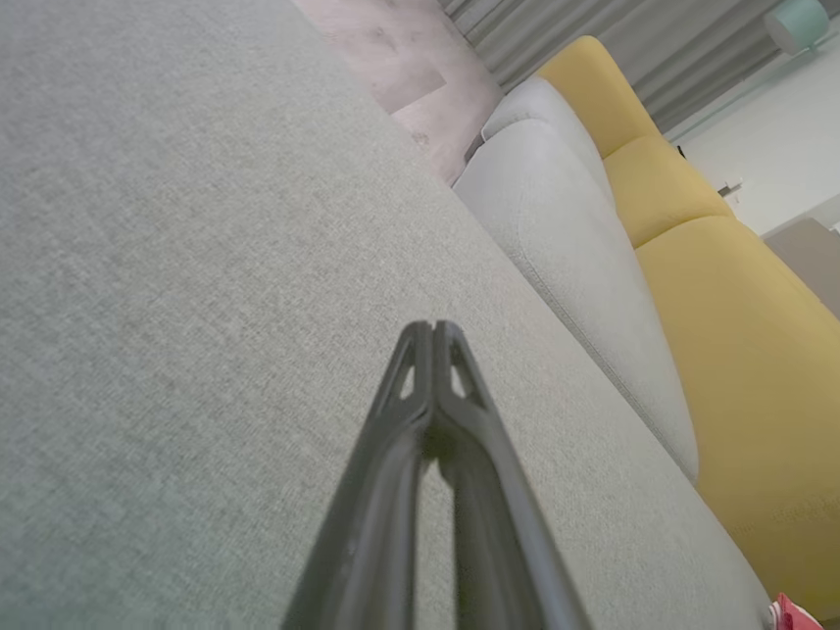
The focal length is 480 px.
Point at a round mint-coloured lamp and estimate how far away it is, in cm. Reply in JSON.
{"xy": [798, 20], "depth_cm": 244.1}
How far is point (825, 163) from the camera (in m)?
1.806
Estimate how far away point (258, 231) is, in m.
0.198
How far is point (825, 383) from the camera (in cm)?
81.9
